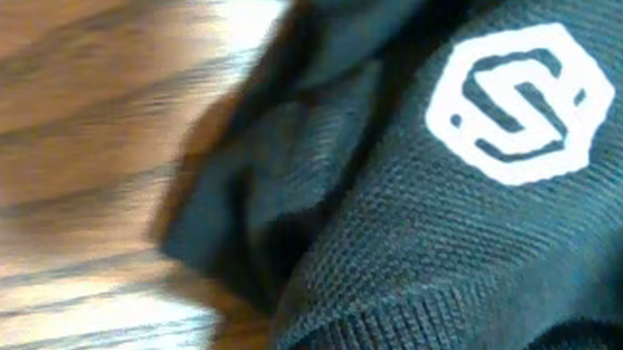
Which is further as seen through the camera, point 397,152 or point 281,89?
point 281,89

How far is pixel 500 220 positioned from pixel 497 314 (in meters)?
0.012

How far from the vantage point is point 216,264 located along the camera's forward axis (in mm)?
105

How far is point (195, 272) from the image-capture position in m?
0.107

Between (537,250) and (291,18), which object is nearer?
(537,250)

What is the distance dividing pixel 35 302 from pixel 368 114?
65 mm

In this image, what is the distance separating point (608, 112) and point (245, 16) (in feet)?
0.172

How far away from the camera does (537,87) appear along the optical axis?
0.071 m

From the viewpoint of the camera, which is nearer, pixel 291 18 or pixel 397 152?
pixel 397 152

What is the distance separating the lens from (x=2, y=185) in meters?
0.096

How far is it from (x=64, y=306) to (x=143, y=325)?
0.014 meters

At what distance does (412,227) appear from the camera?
0.233ft

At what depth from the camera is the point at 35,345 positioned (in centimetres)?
10.5

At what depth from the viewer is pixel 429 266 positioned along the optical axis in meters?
0.071

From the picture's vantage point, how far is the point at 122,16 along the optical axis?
0.304 feet

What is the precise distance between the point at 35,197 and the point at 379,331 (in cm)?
6.1

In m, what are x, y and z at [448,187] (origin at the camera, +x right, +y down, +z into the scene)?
(0.015, 0.001, 0.071)

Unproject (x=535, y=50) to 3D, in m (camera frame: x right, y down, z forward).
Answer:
(0.025, -0.014, 0.071)

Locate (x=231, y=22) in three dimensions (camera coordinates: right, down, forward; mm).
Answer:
(-12, -23, 96)

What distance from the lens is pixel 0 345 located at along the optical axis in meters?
0.104
